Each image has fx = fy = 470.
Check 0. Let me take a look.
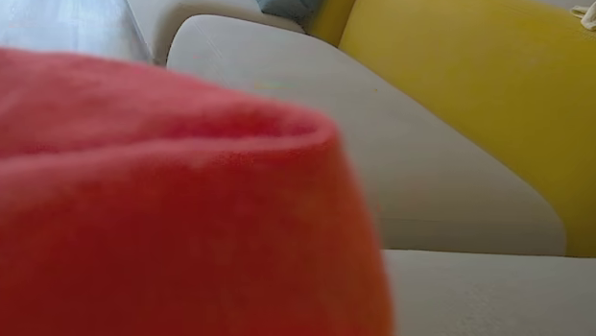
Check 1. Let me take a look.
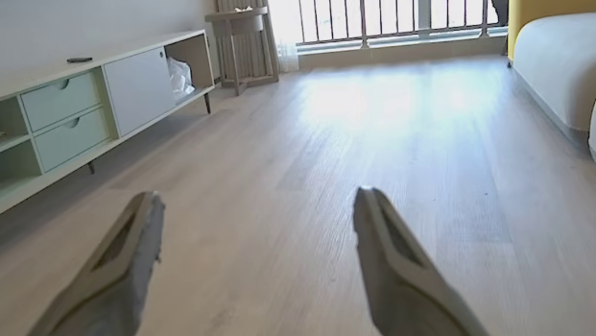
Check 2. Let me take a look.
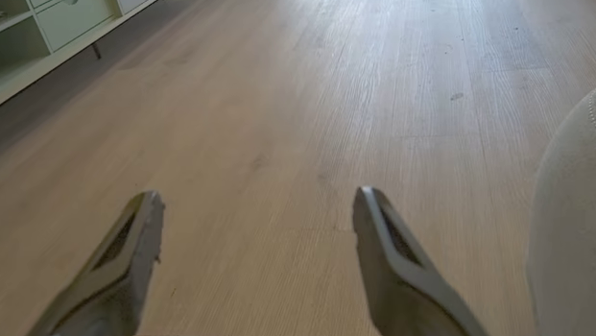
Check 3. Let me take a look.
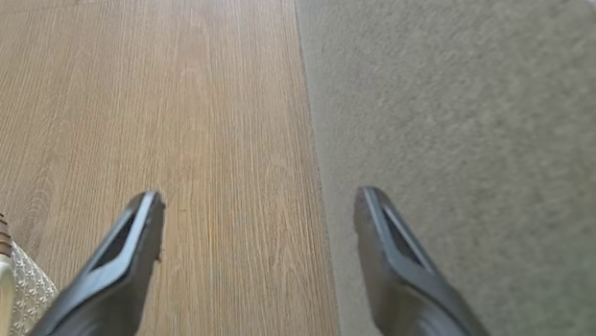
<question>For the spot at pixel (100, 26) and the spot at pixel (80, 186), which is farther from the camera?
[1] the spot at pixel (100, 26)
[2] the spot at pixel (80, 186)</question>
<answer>1</answer>
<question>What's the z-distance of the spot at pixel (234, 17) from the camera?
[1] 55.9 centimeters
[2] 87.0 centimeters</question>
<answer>1</answer>
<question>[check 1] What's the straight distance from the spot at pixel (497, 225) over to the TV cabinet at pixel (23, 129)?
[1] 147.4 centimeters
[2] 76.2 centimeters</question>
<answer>1</answer>
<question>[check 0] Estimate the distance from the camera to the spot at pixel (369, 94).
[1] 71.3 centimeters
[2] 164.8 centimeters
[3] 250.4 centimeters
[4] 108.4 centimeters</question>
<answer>4</answer>
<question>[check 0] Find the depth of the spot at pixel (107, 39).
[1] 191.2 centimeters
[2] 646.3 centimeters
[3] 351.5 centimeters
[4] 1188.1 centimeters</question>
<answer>1</answer>
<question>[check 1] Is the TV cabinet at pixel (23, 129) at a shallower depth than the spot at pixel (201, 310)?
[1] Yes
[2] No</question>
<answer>2</answer>
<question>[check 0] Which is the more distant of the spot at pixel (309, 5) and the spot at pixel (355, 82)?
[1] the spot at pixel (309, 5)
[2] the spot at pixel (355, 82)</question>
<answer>1</answer>
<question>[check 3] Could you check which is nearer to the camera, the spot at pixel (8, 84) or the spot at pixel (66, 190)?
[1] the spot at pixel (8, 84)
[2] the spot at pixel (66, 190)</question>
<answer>2</answer>
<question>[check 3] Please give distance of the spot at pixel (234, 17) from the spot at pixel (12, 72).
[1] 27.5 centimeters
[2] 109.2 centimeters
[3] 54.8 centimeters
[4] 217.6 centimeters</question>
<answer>1</answer>
